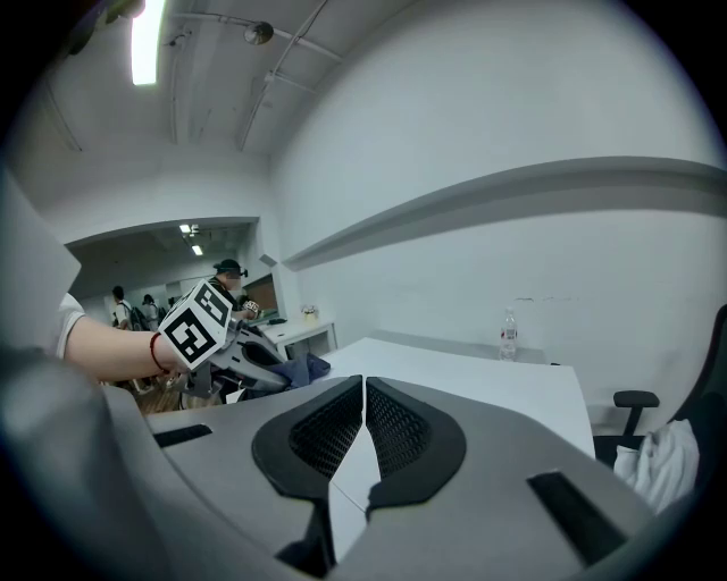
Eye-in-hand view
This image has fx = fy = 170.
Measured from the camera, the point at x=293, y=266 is 199.7 centimetres away.
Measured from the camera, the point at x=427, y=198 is 70.7 centimetres away.
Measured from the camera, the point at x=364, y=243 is 116.3 centimetres away.
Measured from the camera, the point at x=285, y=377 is 23.6 centimetres away.
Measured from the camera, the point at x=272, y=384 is 21.6 centimetres away.
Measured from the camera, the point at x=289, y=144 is 147.4 centimetres away.
